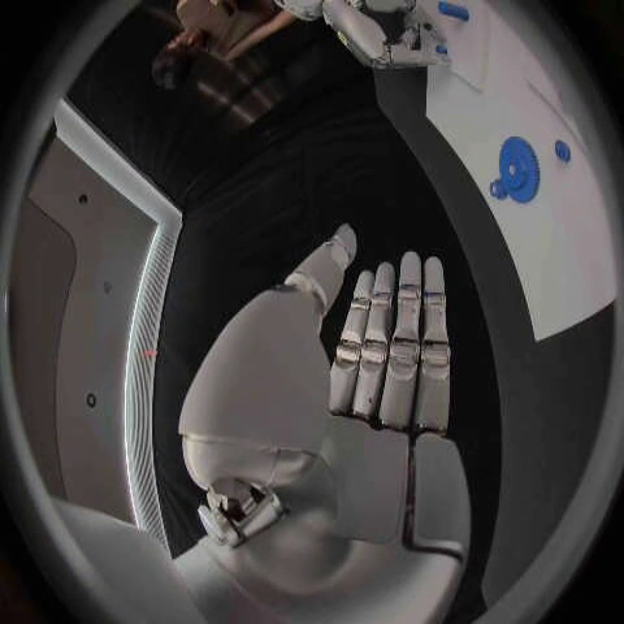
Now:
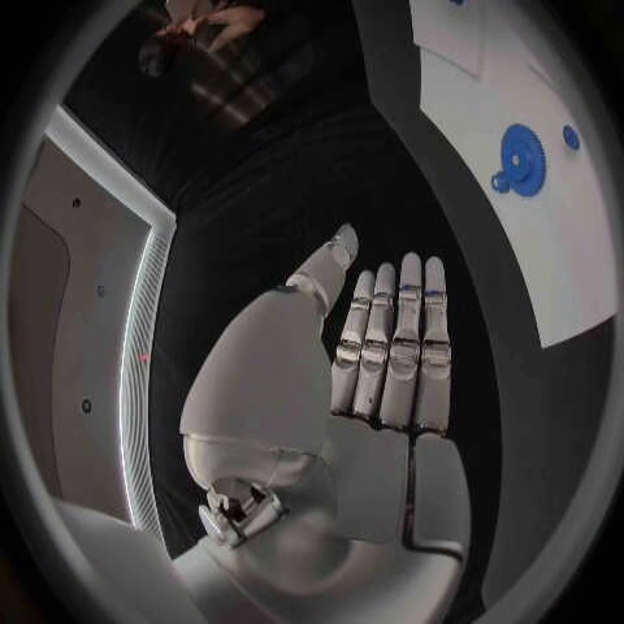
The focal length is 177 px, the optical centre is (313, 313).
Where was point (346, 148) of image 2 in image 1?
[352, 150]
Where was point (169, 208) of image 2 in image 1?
[176, 206]
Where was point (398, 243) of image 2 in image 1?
[399, 244]
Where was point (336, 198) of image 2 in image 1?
[341, 199]
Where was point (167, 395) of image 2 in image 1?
[171, 391]
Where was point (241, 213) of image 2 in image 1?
[247, 213]
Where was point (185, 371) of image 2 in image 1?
[190, 367]
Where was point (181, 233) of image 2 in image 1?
[187, 231]
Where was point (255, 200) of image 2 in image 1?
[262, 200]
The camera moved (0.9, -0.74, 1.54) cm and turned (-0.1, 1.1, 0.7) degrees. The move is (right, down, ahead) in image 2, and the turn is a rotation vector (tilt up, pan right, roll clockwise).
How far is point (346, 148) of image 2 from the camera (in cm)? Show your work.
Match in image 1: (352, 150)
Lens distortion: too large to triangulate
Depth by eye ≈ 69.3 cm
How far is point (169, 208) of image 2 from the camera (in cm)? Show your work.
Match in image 1: (176, 206)
Lens distortion: too large to triangulate
Depth by eye ≈ 154.8 cm
